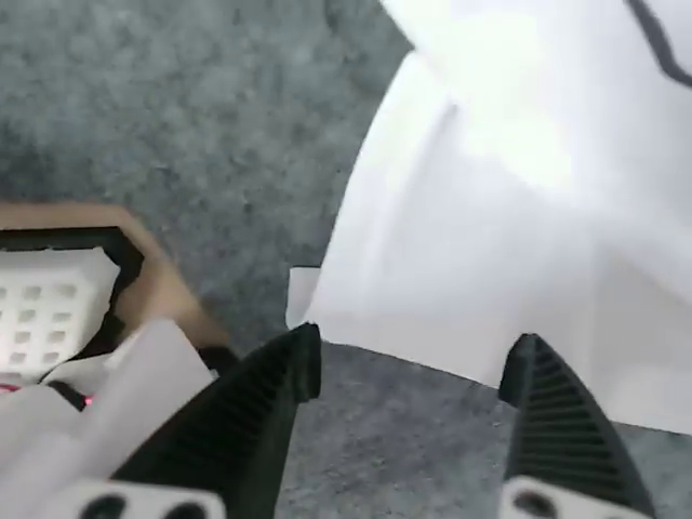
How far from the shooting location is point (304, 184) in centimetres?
14.2

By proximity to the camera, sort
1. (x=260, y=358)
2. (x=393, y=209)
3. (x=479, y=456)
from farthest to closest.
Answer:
(x=479, y=456) → (x=393, y=209) → (x=260, y=358)

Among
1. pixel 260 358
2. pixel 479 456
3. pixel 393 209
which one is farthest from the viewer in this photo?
pixel 479 456

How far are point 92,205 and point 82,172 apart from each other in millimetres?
10

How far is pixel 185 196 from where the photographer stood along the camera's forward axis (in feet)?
0.473

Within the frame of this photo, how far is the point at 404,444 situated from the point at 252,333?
0.239ft

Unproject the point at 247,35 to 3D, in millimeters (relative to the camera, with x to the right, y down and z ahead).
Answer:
(-24, -56, 125)

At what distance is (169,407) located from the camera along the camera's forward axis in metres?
0.129

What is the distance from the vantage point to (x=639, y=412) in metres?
0.173

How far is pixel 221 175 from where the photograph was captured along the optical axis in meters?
0.141

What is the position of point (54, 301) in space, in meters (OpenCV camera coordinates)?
(-0.083, 0.013, 0.143)

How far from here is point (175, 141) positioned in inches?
5.39

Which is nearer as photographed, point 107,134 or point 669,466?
point 107,134

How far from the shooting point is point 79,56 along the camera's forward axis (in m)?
0.128

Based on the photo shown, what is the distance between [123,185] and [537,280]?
0.128 m

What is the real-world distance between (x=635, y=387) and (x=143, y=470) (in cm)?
16.1

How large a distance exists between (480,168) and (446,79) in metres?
0.026

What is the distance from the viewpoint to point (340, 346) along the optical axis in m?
0.166

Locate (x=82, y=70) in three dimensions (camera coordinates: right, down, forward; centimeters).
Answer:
(-6.8, -4.9, 12.9)

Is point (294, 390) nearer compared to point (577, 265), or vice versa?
point (294, 390)

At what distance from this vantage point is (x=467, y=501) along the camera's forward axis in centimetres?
19.8

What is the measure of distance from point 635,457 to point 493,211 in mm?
120
